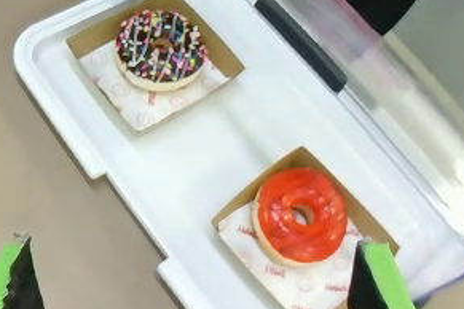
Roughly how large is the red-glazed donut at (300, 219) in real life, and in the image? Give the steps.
Real size ≈ 9.0 cm
Edges: (288, 171), (311, 264)
Apparent size = √((311 − 288)² + (264 − 171)²) = 96 px
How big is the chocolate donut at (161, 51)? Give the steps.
Real size ≈ 9.3 cm
Edges: (117, 50), (206, 50)
Apparent size = 206 − 117 = 89 px
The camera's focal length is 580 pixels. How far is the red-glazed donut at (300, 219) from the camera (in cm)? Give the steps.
Distance = focal length × real size / apparent size = 580 × 9.0 / 96 = 54.4 cm
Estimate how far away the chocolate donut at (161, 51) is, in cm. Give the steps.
Distance = focal length × real size / apparent size = 580 × 9.3 / 89 = 60.6 cm
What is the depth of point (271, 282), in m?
0.506
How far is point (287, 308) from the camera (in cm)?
49.2
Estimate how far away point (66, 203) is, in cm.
52.5
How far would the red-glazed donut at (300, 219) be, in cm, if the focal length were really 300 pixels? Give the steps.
Distance = focal length × real size / apparent size = 300 × 9.0 / 96 = 28.1 cm
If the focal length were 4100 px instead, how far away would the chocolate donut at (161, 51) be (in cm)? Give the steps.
Distance = focal length × real size / apparent size = 4100 × 9.3 / 89 = 428.4 cm
